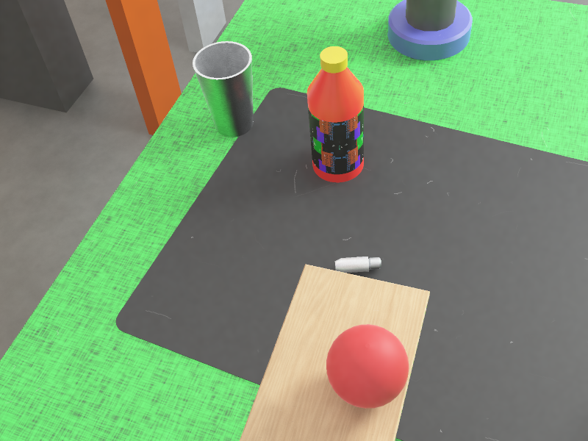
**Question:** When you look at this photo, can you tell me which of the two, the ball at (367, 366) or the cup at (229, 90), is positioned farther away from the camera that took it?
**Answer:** cup

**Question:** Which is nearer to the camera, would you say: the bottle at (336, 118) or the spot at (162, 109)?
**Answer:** bottle at (336, 118)

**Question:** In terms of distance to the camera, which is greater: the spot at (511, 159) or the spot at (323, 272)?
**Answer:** spot at (511, 159)

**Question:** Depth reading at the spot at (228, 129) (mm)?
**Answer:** 950

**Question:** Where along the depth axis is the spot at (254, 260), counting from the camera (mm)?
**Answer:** 831

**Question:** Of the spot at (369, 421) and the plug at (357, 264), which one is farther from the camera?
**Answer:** plug at (357, 264)

